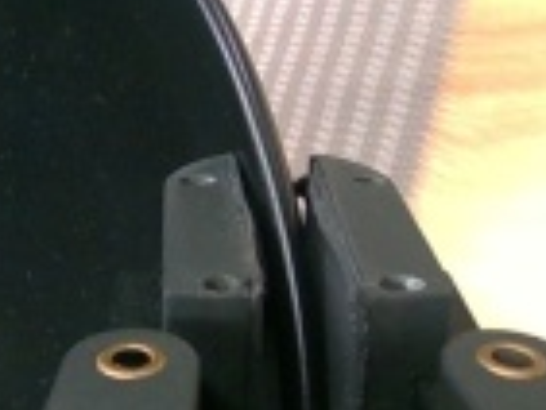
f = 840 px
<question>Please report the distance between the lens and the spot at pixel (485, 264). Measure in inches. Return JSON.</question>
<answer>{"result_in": 8.3}</answer>
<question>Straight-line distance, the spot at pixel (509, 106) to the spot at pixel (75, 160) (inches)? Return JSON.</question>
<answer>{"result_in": 4.7}</answer>
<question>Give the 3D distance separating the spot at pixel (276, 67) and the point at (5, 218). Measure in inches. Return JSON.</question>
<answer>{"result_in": 5.7}</answer>
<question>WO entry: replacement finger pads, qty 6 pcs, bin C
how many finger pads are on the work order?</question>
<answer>6 pcs</answer>
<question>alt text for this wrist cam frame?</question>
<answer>Two dark gripper fingers sit on either side of the thin edge of a dark, curved object.</answer>
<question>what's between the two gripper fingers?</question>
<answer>the thin rim of the dark curved object</answer>
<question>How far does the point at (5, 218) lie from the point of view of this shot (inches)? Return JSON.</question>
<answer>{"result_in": 6.9}</answer>
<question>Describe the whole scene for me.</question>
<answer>A dark gripper with two blocky fingers is at the bottom of the frame, with the curved rim of a large dark object running between them. Behind it on the right there's a grey-and-white patterned surface and a bright, light wood-toned area. The image is fairly blurry.</answer>
